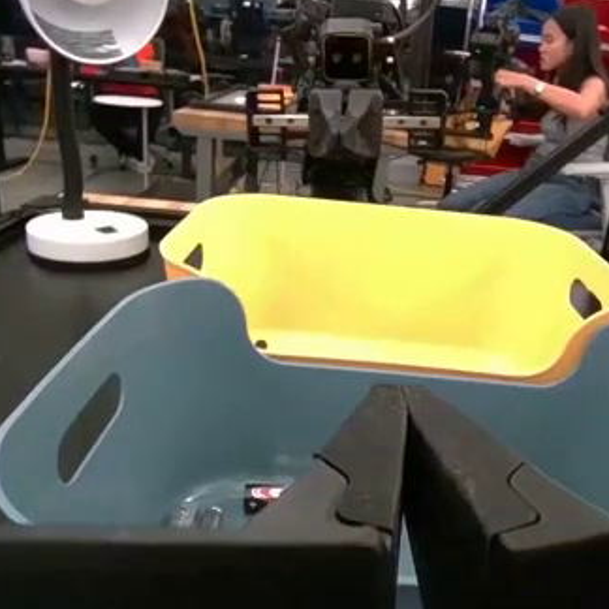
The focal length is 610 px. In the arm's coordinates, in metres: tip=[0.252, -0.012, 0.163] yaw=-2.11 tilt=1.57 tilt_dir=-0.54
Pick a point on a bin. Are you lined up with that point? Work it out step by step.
Bin: pixel (418, 290)
Spot straight below the gripper: below the image
Offset right in the image ≈ 0.059 m
Offset up in the image ≈ 0.399 m
Image right, in the arm's axes = (cos(yaw), sin(yaw)) = (cos(-2.11), sin(-2.11)) = (-0.513, -0.858)
Image up, in the arm's axes = (-sin(yaw), cos(yaw)) = (0.858, -0.513)
Move = offset right × image right + offset up × image up = 0.059 × (-0.513, -0.858) + 0.399 × (0.858, -0.513) = (0.312, -0.255) m
New position = tip + move = (0.252, -0.012) + (0.312, -0.255) = (0.564, -0.267) m
Length of the move = √(0.312² + (-0.255)²) = 0.403 m
Lined up (within 0.02 m)? 0.403 ≥ 0.02, so no
